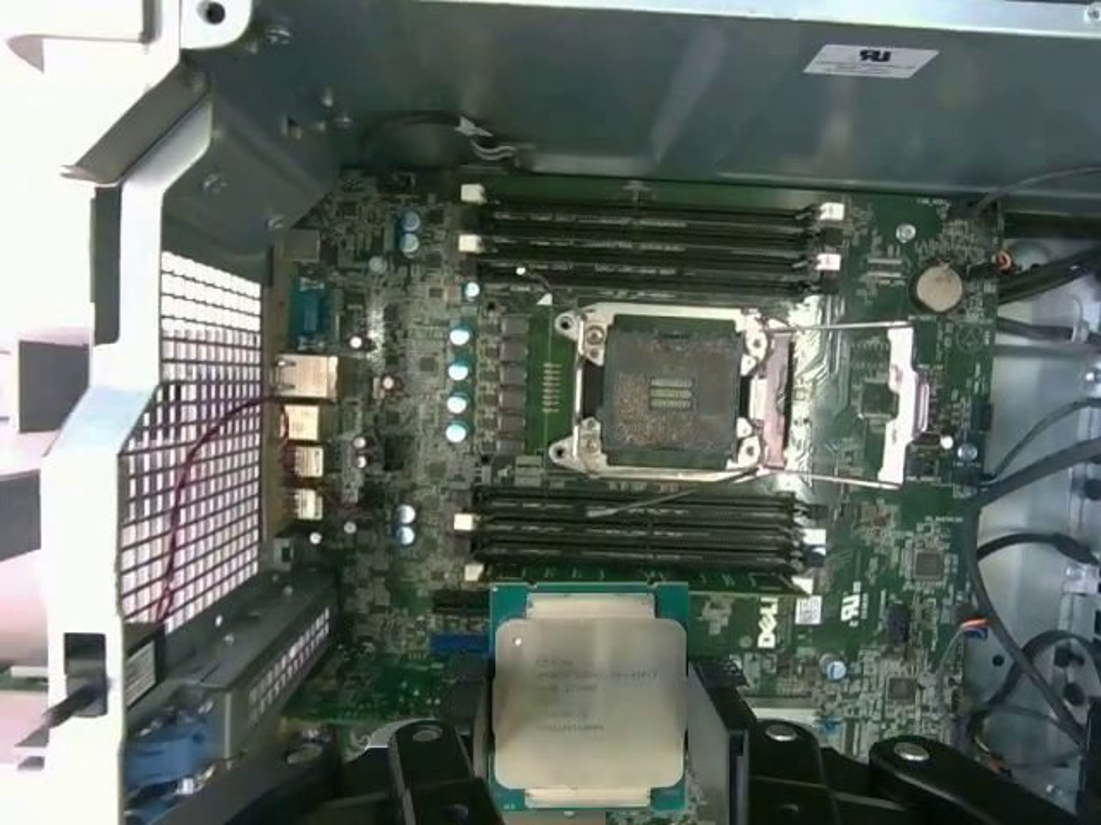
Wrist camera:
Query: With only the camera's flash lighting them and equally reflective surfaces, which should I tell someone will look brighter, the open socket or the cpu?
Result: The cpu
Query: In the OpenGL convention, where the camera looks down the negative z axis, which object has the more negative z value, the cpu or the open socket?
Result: The open socket
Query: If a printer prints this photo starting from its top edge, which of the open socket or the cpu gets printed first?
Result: The open socket
